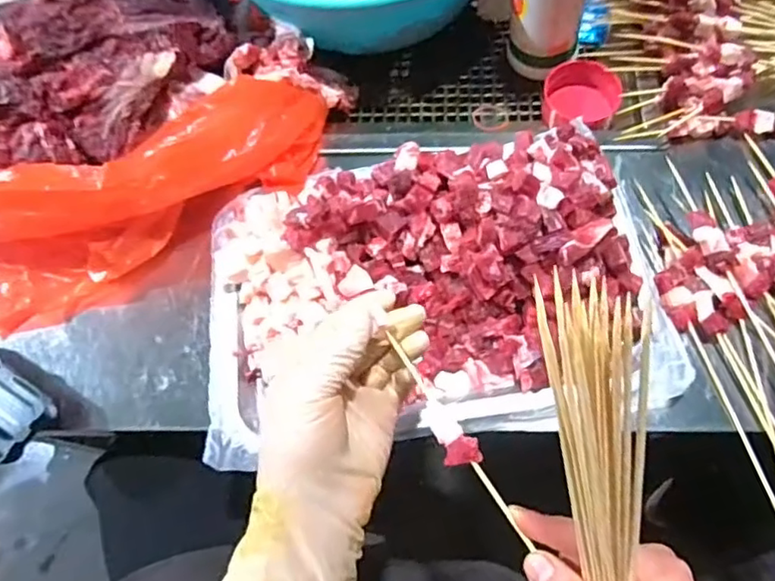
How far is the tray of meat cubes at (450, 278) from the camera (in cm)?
40.3
